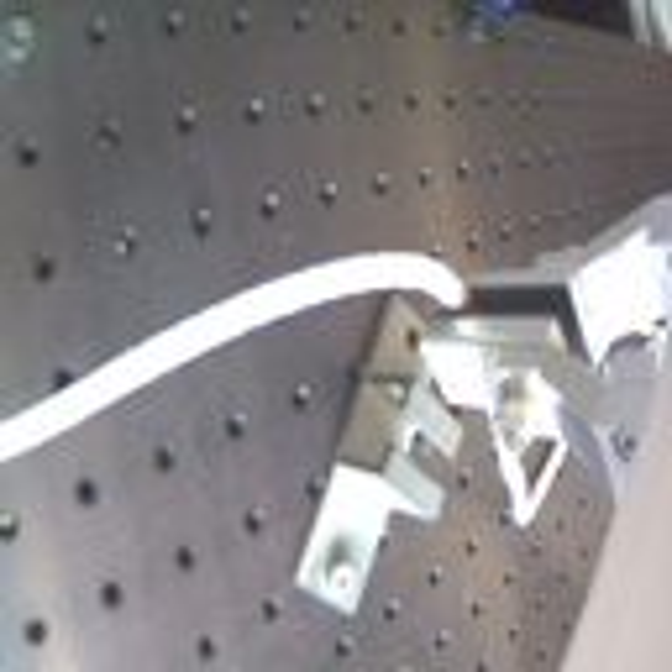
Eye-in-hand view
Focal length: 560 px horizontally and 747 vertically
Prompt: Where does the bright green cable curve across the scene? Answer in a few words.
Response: The cable is white, not green

Prompt: depth from camera for the fixture at 391,469
Answer in millimeters. Just the number.
Response: 176

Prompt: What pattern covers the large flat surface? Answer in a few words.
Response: A grid of small holes

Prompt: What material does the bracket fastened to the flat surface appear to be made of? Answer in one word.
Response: Metal

